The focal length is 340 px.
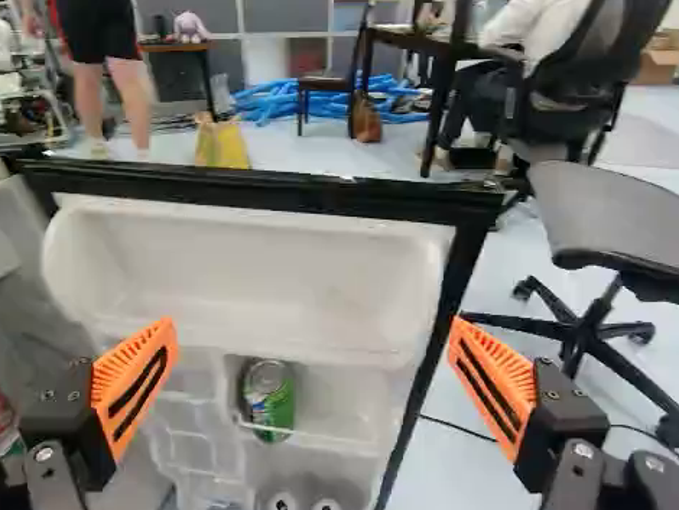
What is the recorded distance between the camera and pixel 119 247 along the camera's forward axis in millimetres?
359

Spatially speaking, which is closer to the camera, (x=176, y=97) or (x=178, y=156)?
(x=178, y=156)

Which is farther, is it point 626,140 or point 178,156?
point 626,140

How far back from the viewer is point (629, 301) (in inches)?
55.95

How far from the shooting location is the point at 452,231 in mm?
316

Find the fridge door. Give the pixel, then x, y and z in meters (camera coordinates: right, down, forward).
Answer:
[270, 191], at (-0.061, -0.056, 0.303)

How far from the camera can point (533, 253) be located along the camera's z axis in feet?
5.399

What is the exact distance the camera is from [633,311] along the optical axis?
1.376 metres

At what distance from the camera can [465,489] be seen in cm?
84.2

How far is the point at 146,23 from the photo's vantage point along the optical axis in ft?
8.731

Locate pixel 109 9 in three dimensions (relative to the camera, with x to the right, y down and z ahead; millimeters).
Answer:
(-1146, -1226, 1607)

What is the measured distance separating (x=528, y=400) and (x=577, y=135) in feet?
6.306

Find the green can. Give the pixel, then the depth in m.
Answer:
(267, 396), 0.418 m

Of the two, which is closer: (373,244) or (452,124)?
(373,244)

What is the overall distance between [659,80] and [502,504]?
21.137 feet

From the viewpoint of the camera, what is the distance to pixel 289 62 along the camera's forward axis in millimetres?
3344

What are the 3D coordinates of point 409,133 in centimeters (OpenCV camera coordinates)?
(60.6, -104.4, 301.8)

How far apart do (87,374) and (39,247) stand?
1.256 ft

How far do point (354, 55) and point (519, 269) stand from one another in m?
2.051
